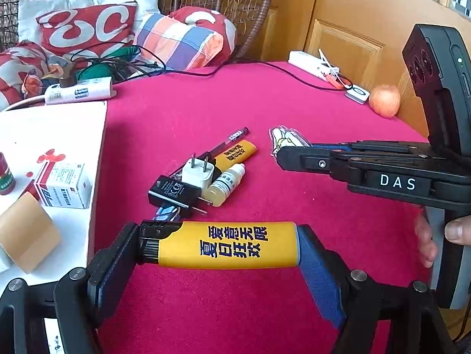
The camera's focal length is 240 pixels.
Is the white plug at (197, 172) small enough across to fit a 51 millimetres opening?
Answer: Yes.
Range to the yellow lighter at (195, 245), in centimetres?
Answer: 10.4
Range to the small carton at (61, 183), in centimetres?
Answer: 17.8
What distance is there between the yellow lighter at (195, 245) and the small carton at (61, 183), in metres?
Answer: 0.150
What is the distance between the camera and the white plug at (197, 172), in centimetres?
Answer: 22.3
